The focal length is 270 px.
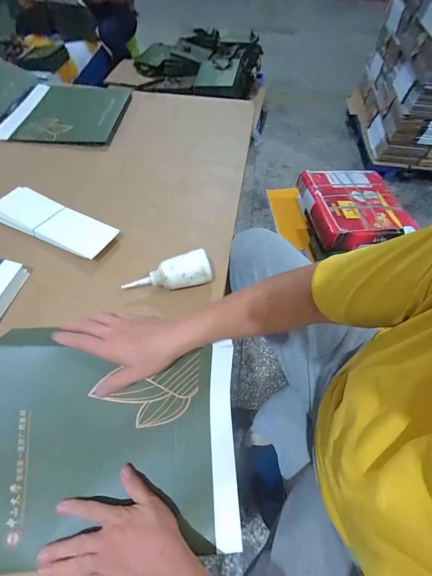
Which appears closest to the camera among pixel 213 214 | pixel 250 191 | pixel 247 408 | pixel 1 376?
pixel 1 376

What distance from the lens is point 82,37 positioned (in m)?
1.943

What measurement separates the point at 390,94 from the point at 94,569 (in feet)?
7.901

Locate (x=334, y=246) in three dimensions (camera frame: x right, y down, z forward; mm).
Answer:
(524, -168, 1216)

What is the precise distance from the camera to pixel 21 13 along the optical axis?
70.92 inches

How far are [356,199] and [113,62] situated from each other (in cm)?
201.3

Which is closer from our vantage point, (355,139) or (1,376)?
(1,376)

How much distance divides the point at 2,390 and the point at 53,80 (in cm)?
180.7

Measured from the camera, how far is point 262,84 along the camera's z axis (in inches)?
89.41

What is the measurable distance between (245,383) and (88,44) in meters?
2.359

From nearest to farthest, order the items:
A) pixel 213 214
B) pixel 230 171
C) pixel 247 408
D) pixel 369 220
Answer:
pixel 213 214, pixel 230 171, pixel 247 408, pixel 369 220

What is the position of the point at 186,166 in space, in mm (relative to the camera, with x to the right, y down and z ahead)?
(-71, -287, 693)

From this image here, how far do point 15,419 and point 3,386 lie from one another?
1.76 inches

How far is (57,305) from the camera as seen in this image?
51.4cm

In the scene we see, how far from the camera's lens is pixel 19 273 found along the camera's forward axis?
1.751 feet

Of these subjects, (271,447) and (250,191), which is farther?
(250,191)

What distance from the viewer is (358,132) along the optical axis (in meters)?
2.011

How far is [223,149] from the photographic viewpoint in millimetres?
700

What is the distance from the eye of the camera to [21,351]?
0.346 meters

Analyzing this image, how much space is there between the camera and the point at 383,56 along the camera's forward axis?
2.108 metres

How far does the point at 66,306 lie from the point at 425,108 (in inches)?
77.75

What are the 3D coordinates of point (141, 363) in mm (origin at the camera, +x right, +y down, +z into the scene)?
(-90, 94, 319)

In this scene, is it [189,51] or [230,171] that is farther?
[189,51]
